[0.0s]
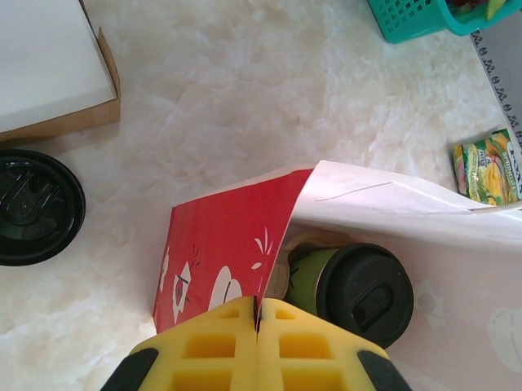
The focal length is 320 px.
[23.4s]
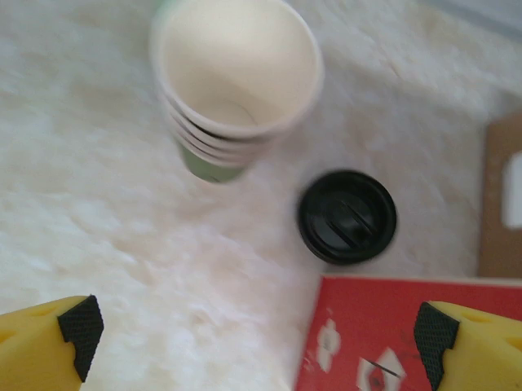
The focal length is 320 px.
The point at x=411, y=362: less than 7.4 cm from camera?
No.
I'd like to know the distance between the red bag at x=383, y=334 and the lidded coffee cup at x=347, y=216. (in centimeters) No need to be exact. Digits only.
13
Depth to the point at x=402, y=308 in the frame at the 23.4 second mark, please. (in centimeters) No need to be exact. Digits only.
19
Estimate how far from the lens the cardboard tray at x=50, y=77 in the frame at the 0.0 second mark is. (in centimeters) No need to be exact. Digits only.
25
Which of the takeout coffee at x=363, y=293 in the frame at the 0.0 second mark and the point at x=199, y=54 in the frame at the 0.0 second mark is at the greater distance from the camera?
point at x=199, y=54 in the frame at the 0.0 second mark
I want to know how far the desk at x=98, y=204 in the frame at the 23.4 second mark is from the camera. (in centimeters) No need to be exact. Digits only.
28
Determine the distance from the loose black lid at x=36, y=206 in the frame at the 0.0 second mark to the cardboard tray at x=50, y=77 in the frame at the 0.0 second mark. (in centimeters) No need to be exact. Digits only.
10
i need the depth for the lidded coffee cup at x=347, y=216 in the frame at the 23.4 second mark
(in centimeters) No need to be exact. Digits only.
31
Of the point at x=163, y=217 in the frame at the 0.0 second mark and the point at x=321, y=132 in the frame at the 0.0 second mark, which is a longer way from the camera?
point at x=321, y=132 in the frame at the 0.0 second mark
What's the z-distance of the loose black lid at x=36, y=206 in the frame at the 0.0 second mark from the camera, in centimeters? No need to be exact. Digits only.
26
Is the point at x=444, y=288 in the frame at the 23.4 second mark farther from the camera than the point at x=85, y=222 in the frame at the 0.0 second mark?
No.
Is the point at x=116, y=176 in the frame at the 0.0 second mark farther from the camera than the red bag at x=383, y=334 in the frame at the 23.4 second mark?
Yes.
